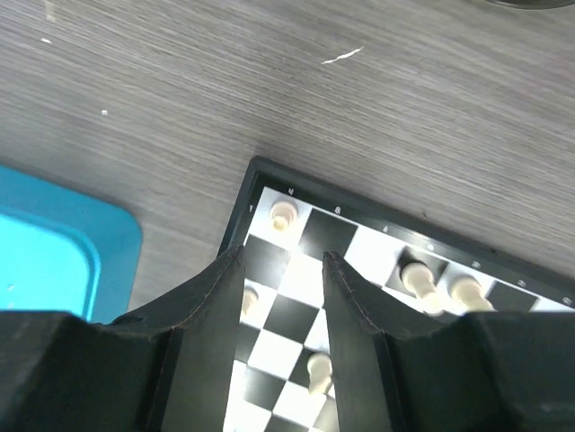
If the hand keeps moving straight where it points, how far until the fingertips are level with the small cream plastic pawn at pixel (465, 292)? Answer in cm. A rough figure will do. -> approx. 2 cm
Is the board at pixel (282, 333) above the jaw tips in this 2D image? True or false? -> false
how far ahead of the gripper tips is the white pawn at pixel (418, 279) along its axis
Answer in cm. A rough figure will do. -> approx. 3 cm
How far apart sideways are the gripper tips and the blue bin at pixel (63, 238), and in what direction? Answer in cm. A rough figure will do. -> left by 12 cm
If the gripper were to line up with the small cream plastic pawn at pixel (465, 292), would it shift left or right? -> right
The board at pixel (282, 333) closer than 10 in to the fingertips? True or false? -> true
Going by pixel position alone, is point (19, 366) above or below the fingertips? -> below
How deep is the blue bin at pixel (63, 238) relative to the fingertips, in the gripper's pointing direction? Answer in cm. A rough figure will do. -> approx. 3 cm
